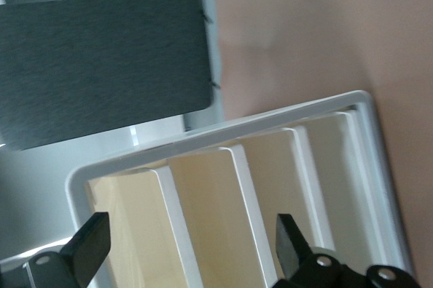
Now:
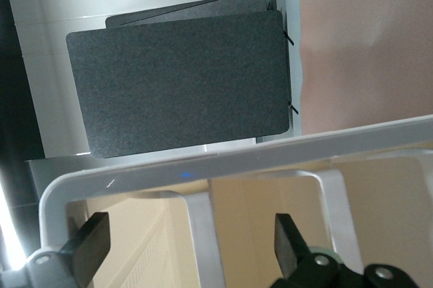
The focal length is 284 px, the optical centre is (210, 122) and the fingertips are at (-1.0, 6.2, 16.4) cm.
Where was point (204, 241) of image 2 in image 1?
[172, 201]
